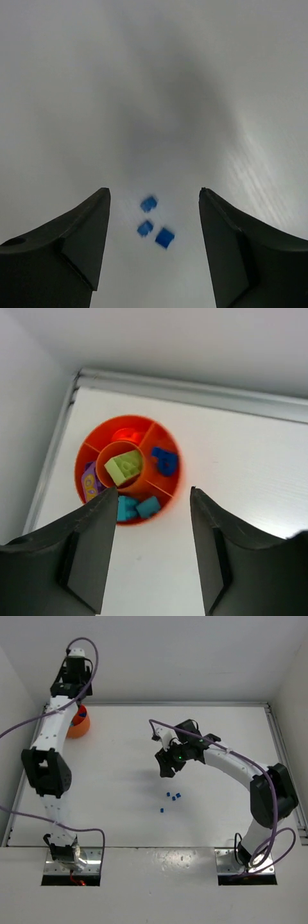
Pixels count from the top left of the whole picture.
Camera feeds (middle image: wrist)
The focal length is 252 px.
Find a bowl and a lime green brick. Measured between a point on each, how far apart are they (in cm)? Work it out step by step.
Bowl: at (173, 488), depth: about 33.4 cm
Lime green brick: at (122, 467), depth: about 31.0 cm
Gap across the image: about 6.9 cm
Depth gap = 33.4 - 31.0 = 2.4 cm
Total distance = sqrt(gap across the image^2 + depth gap^2) = sqrt(6.9^2 + 2.4^2) = 7.3 cm
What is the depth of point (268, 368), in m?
0.38
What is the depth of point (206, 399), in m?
0.44
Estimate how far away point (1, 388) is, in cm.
41.7
